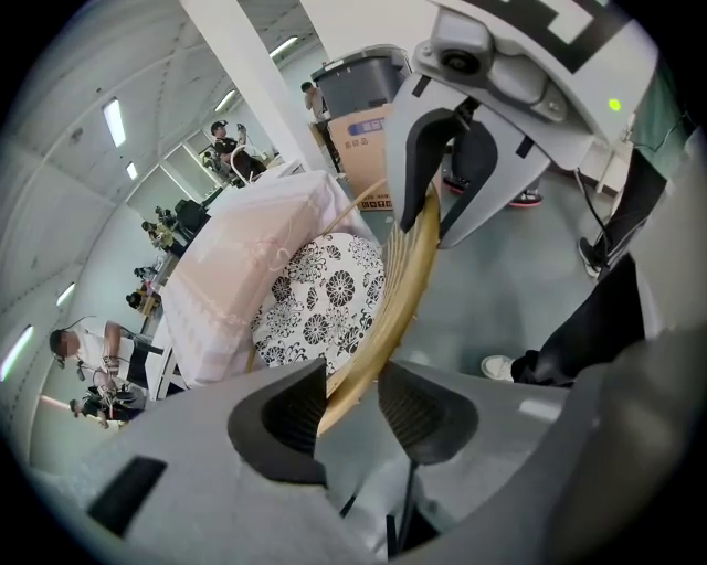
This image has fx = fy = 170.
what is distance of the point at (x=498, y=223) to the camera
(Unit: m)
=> around 0.840 m
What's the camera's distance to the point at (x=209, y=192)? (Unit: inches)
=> around 140.0 in
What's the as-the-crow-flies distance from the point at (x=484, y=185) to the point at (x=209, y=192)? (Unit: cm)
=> around 596.8 cm
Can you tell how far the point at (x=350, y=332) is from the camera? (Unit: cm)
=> around 32.1 cm
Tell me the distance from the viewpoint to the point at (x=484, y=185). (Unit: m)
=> around 0.077 m
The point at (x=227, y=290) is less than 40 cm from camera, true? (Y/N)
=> Y
